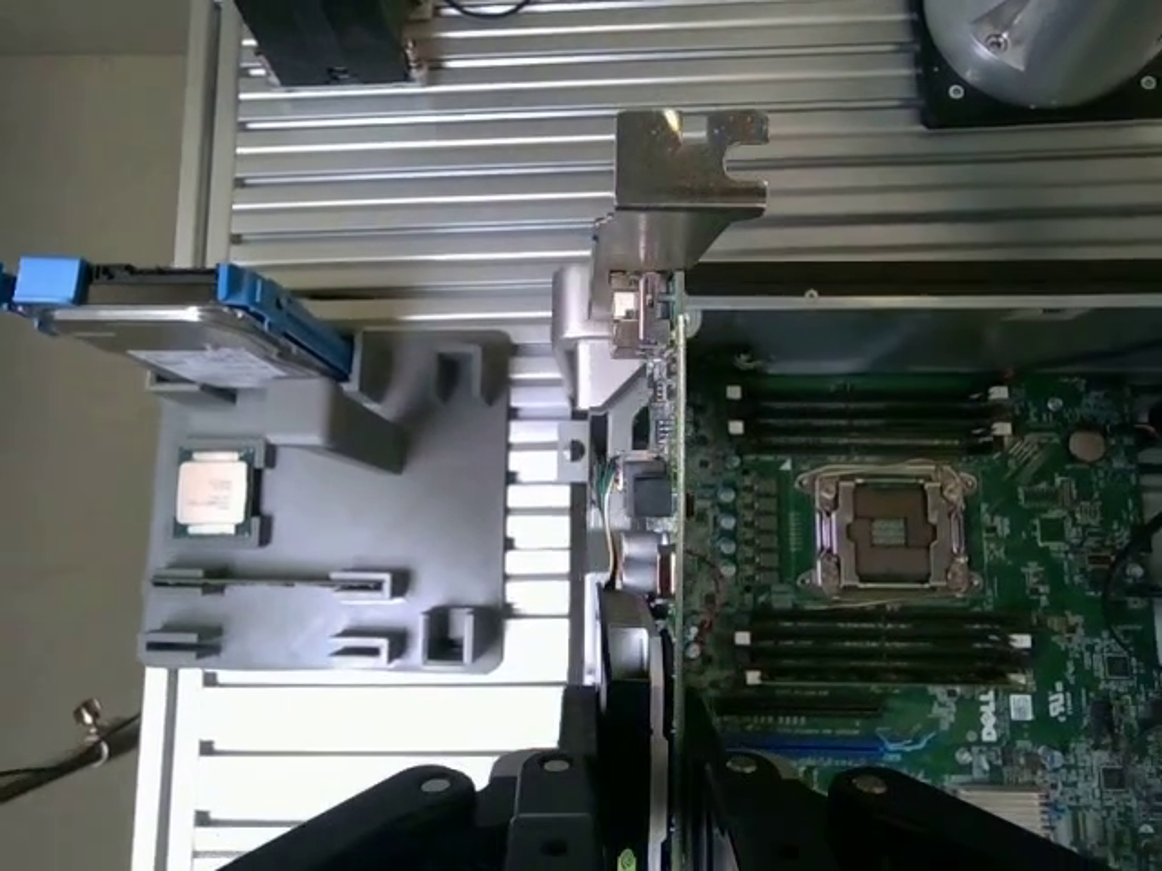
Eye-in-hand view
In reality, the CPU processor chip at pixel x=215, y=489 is 1.9 in wide.
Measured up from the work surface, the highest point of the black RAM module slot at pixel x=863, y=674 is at 1.6 in.
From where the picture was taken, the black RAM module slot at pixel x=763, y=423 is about 16.2 in away.
